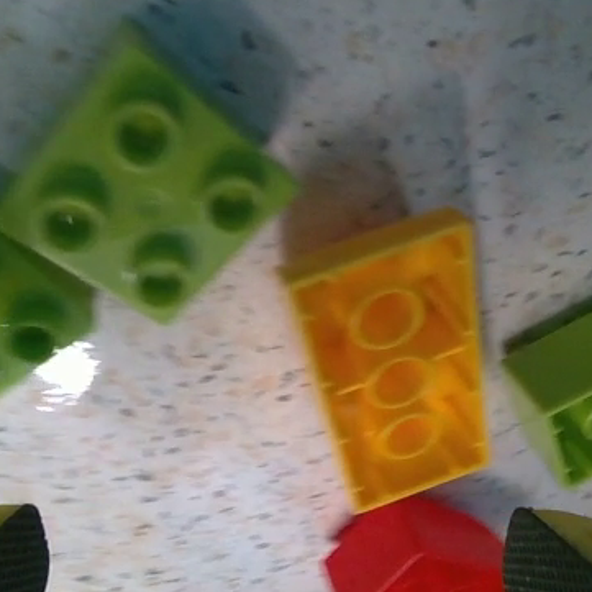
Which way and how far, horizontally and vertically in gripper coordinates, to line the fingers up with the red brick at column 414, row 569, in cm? The sideways and vertical offset from the gripper's axis to the red brick at column 414, row 569 is 3.4cm right and 5.6cm down.
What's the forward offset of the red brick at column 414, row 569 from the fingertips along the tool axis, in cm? Counting only the direction the gripper points, the red brick at column 414, row 569 is ahead of the jaw tips by 4.3cm.
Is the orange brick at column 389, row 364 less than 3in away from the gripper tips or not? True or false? True
